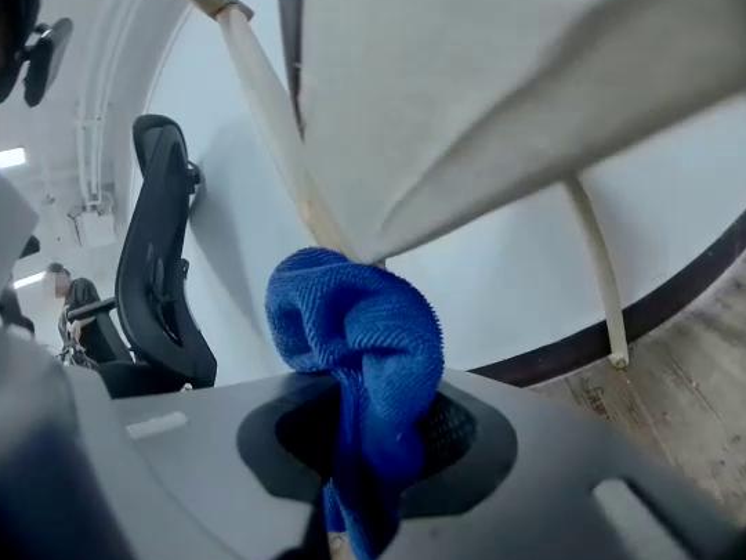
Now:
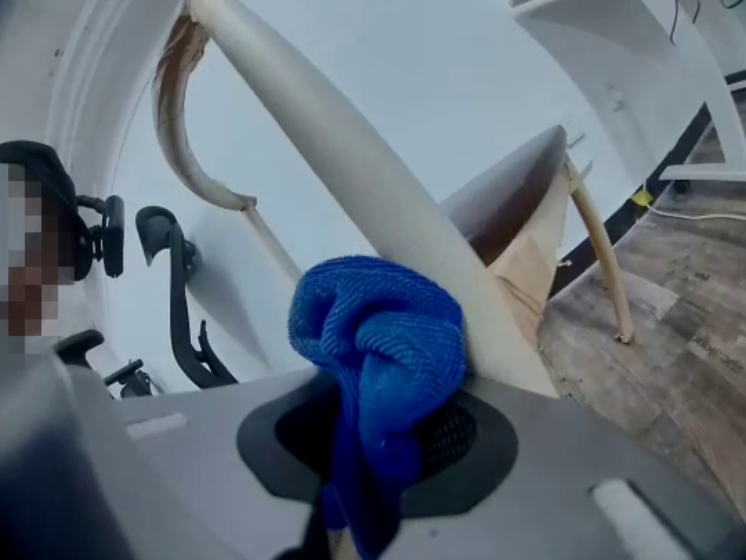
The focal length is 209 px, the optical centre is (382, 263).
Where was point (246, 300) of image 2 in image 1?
[245, 245]
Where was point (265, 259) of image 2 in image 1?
[274, 184]
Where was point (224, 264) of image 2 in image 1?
[227, 195]
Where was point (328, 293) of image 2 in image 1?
moved
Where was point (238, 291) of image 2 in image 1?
[237, 231]
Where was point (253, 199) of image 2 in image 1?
[242, 3]
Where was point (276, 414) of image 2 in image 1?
on the gripper
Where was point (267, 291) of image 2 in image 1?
[270, 232]
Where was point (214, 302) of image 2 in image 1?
[213, 245]
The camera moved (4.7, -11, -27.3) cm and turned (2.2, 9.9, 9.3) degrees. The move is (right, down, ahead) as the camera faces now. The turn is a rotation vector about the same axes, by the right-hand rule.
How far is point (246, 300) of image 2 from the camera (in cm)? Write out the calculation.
Same point in image 1: (245, 245)
Lens distortion: too large to triangulate
Estimated depth ≈ 75.6 cm
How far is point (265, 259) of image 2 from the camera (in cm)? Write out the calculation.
Same point in image 1: (274, 184)
Lens distortion: too large to triangulate
Estimated depth ≈ 68.7 cm
